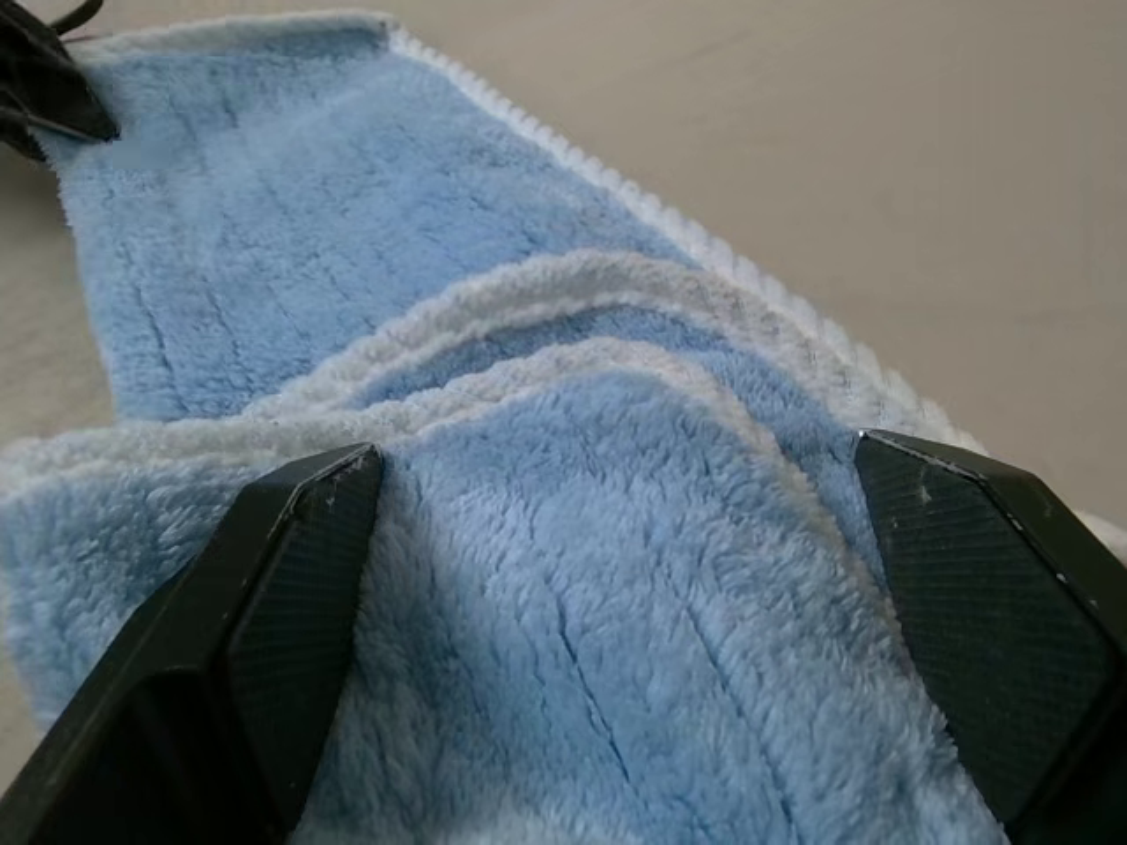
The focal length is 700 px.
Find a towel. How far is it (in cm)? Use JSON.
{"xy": [627, 638], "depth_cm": 7.8}
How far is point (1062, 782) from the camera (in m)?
0.061
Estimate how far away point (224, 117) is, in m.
0.165
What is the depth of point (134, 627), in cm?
6.1
